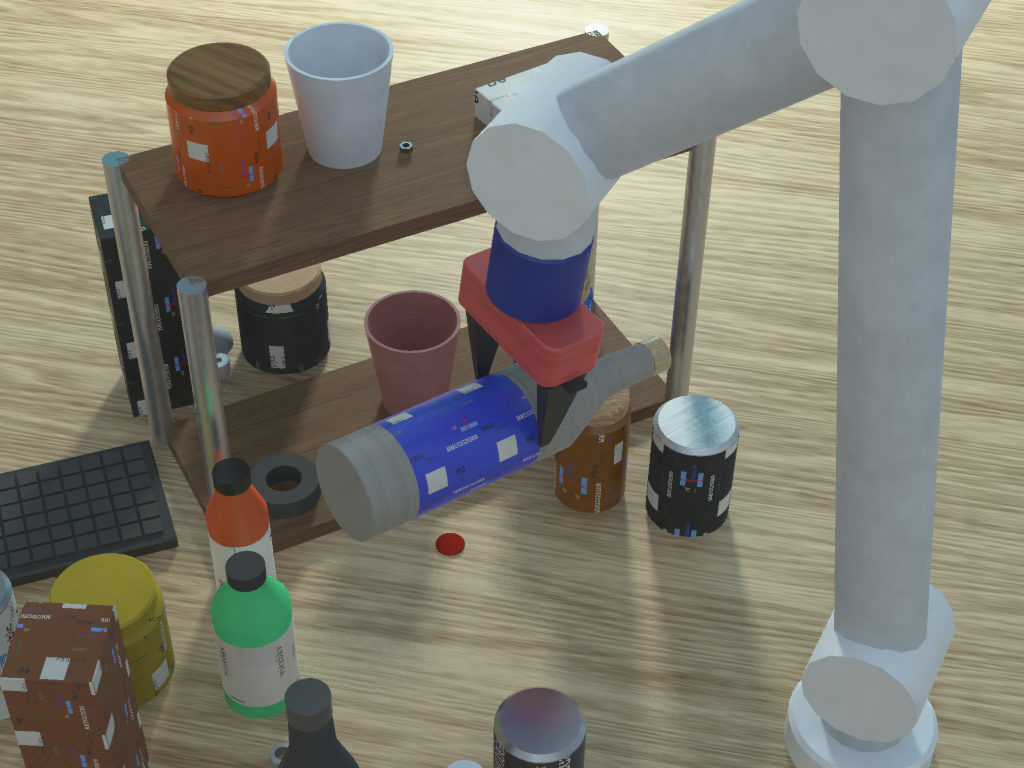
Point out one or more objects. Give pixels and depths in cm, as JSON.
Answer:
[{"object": "bottle", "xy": [461, 442], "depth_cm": 125.2}]

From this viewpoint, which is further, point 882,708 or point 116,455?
point 116,455

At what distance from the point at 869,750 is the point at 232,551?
0.523 m

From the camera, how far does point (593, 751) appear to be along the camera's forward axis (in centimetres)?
135.2

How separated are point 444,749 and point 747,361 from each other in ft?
1.777

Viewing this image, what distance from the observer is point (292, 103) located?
6.626ft

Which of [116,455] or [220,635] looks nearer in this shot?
[220,635]

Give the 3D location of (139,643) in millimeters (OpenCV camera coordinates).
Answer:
(-287, 200, 1329)

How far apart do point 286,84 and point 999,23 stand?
2.942ft

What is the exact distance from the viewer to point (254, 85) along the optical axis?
130.1 centimetres

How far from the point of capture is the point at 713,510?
1.499m

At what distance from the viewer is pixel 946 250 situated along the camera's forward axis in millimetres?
1035

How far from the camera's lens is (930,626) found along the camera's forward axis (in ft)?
4.145

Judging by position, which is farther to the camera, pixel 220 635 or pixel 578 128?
pixel 220 635

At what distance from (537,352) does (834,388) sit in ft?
1.812

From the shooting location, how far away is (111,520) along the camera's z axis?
1.505 m

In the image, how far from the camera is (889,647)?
48.52 inches

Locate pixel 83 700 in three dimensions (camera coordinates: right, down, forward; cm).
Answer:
(-29.3, 21.6, 117.6)
